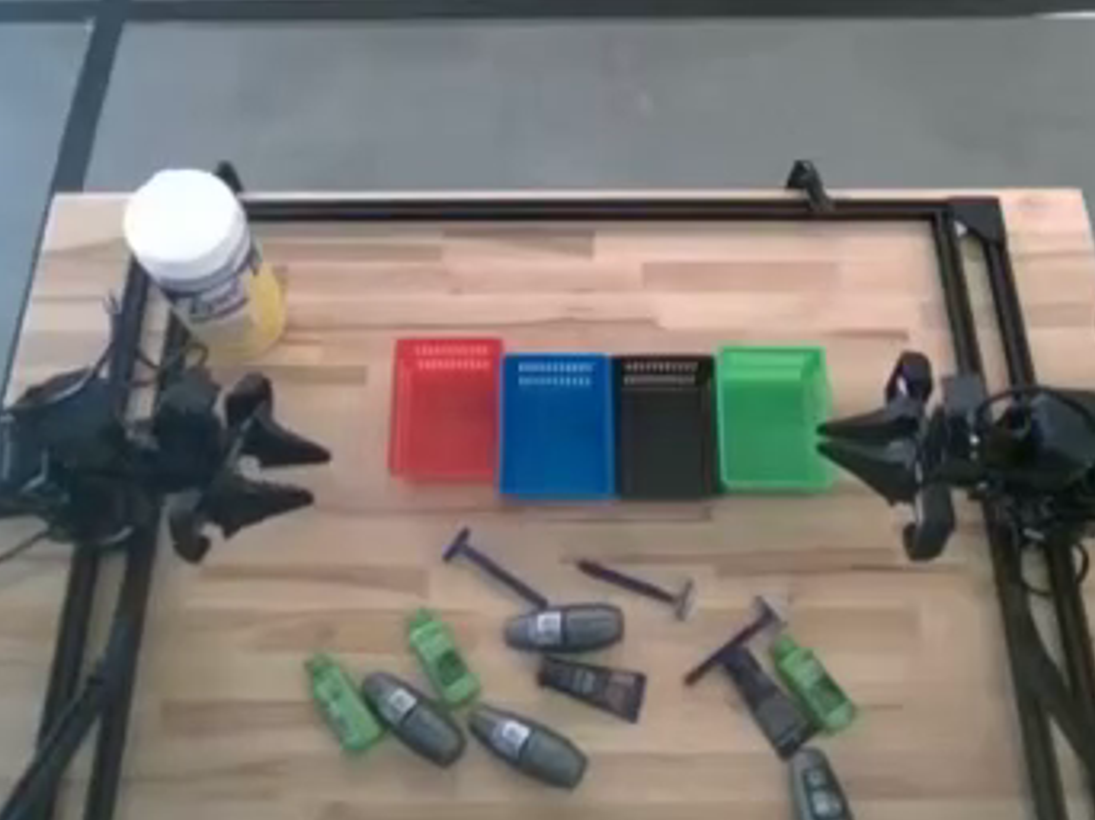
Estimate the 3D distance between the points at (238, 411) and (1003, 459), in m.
0.655
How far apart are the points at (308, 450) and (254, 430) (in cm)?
5.1
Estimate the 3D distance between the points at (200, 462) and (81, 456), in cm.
9.0
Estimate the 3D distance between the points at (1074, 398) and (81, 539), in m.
0.869
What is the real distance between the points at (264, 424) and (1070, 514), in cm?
71.0
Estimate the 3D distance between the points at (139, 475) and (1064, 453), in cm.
74.2
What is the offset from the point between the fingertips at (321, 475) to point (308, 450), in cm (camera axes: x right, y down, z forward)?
-1.5, -2.0, 1.7
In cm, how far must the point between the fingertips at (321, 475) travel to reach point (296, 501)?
3.4
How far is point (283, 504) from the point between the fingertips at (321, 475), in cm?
4.2
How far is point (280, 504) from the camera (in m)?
0.846
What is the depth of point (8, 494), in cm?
84.3
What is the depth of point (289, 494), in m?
0.842
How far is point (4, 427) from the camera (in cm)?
86.0
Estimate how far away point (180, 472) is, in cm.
84.7
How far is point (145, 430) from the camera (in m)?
0.860
